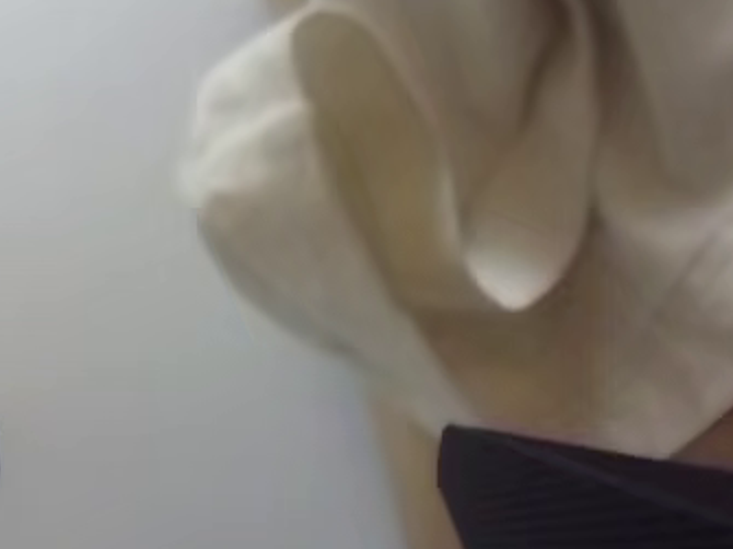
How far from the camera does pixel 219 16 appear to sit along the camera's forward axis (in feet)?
1.815

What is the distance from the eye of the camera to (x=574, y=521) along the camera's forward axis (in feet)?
0.257

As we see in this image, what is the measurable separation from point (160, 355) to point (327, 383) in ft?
0.340

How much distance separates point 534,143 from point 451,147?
22mm

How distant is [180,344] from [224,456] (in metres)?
0.073

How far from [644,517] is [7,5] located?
0.573 meters

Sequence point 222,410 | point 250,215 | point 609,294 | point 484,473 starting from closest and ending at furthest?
point 484,473, point 250,215, point 609,294, point 222,410

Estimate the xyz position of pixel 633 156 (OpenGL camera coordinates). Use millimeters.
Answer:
(62, 26, -164)

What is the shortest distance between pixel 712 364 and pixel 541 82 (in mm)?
74

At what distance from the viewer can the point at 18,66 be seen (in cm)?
48.3

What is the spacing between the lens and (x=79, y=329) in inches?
16.83

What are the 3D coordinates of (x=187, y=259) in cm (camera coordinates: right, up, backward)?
(-11.3, 1.0, -46.7)

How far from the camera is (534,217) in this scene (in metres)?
0.171

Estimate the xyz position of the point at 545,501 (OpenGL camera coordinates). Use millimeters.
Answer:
(22, -26, -85)

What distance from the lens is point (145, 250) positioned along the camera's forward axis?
460 millimetres

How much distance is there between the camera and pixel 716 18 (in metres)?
0.136

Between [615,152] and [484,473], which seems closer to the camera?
[484,473]

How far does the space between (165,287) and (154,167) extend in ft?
0.284

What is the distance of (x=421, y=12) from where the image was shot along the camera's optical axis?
15.9 centimetres

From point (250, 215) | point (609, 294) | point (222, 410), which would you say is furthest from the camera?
point (222, 410)

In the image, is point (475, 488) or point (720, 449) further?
point (720, 449)

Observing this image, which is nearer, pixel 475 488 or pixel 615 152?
pixel 475 488

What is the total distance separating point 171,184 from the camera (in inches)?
19.02
